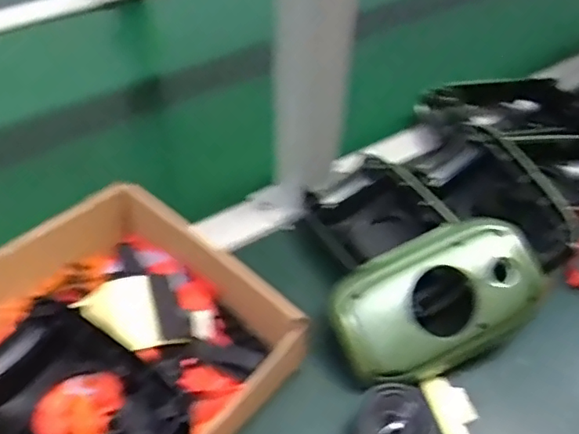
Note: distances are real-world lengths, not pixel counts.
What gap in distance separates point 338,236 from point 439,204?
0.300 ft

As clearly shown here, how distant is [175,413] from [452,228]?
0.239m

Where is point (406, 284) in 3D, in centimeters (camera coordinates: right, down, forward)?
(8.7, 5.0, 43.0)

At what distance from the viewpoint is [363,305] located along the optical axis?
0.430m

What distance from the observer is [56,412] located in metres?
0.403

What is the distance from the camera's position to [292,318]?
1.326ft

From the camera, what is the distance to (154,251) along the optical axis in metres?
0.502

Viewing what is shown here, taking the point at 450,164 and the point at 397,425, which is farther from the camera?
the point at 450,164

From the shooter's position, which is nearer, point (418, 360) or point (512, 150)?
point (418, 360)

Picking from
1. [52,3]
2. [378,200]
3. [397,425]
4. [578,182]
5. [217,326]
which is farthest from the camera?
[52,3]

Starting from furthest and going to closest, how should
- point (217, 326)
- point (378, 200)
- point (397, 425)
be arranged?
point (378, 200), point (217, 326), point (397, 425)

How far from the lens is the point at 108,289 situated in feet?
1.420

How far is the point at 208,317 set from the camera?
45.5 centimetres

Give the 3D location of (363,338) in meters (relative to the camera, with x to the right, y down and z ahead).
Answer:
(0.054, 0.089, 0.426)

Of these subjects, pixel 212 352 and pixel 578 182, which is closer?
pixel 212 352

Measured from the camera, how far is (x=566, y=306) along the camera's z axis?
0.496 meters

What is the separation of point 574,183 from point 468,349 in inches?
9.42

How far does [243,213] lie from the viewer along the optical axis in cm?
55.1

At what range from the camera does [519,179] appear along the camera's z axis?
49.7 centimetres

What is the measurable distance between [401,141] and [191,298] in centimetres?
29.7

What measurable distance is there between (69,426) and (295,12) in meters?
0.323

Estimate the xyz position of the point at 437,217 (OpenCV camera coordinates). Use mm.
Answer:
(125, 1, 491)

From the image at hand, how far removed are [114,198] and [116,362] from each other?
0.135 metres
